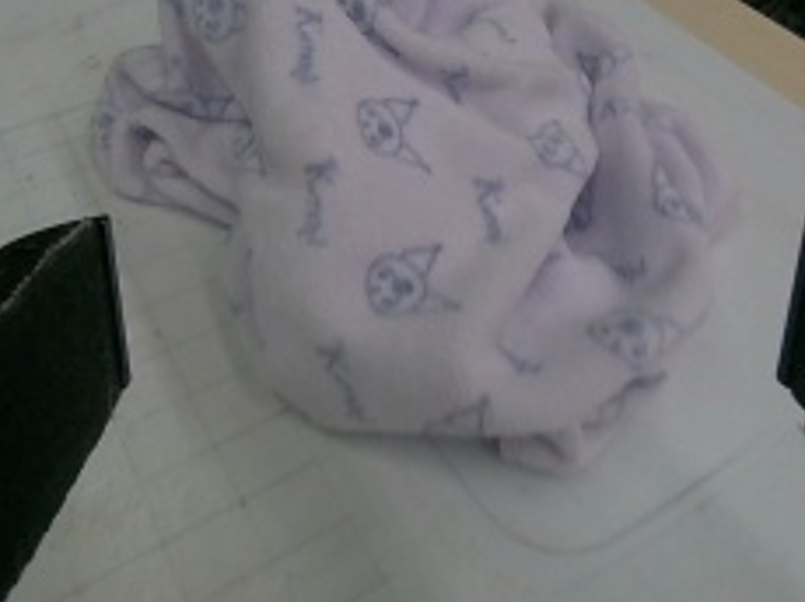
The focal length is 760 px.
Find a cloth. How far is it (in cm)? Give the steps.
Location: (383, 106)
Edges: (163, 38), (669, 349)
Apparent size = √((669 - 163)² + (349 - 38)²) = 594 px
Real size ≈ 19.7 cm
Depth = focal length · real size / apparent size = 760 · 19.7 / 594 = 25.2 cm
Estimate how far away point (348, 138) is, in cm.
22.3
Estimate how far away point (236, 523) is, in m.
0.21
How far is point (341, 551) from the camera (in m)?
0.20
